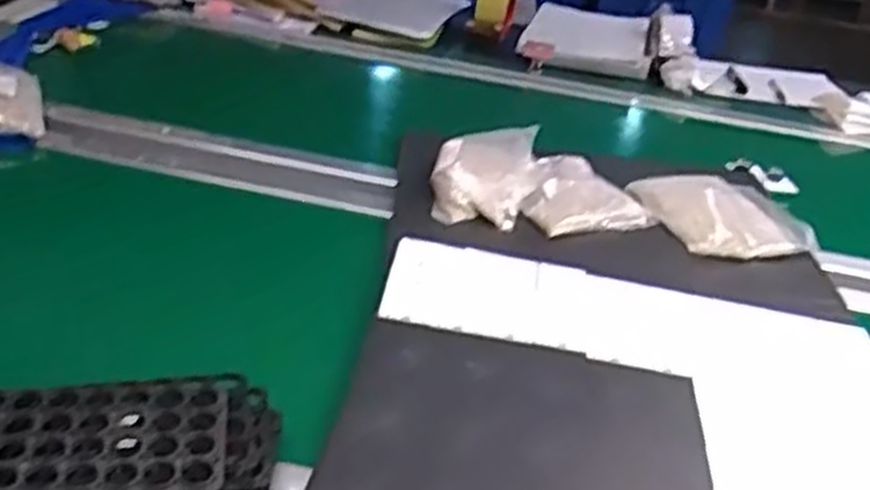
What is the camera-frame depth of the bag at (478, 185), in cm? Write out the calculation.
Opposite edges: (429, 180), (536, 180)
Real size across the line of sight ≈ 12.8 cm
Apparent size = 536 - 429 = 107 px
Focal length ≈ 880 px
Depth = focal length * real size / apparent size = 880 * 12.8 / 107 = 105.3 cm
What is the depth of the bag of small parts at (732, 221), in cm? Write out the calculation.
Opposite edges: (624, 187), (817, 248)
Real size across the line of sight ≈ 24.2 cm
Apparent size = sqrt((817 - 624)^2 + (248 - 187)^2) = 202 px
Depth = focal length * real size / apparent size = 880 * 24.2 / 202 = 105.4 cm
